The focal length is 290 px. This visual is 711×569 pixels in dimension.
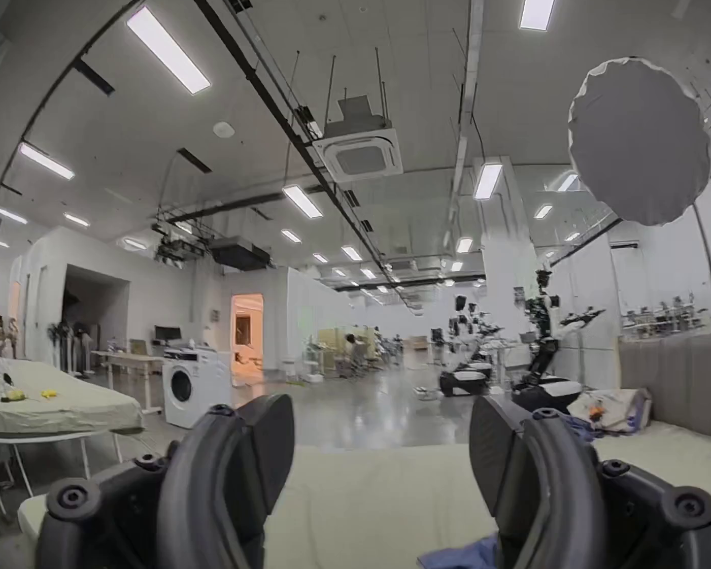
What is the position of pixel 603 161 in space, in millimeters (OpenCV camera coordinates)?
(1263, -634, 1012)

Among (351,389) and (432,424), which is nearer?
(432,424)

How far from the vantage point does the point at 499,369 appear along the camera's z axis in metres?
4.354

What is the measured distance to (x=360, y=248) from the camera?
8384 mm

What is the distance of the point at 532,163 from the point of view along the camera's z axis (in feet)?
20.578

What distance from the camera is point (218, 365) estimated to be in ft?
9.484

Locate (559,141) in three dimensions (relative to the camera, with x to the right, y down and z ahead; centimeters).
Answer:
(484.5, -344.5, 517.7)

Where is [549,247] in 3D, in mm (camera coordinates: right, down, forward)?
(5506, -1032, 6904)

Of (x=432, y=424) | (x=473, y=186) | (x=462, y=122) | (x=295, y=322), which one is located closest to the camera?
(x=432, y=424)

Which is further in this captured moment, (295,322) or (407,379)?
(295,322)

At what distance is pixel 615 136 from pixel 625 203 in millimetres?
352

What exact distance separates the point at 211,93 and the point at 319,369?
6.452 m

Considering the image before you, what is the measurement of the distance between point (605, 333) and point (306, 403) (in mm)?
4232

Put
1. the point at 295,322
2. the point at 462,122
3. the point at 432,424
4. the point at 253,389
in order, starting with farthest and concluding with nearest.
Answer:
the point at 295,322, the point at 253,389, the point at 462,122, the point at 432,424

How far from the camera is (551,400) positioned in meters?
2.158

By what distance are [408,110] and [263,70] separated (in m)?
3.146

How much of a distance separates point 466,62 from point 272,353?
23.926ft

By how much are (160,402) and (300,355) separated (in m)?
4.409

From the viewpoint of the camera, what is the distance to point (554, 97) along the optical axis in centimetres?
387.2

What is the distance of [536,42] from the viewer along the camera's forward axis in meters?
2.859

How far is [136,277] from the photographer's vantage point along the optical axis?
586.3 cm

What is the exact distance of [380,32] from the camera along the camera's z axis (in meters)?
3.289

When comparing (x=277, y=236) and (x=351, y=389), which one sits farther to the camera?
(x=277, y=236)
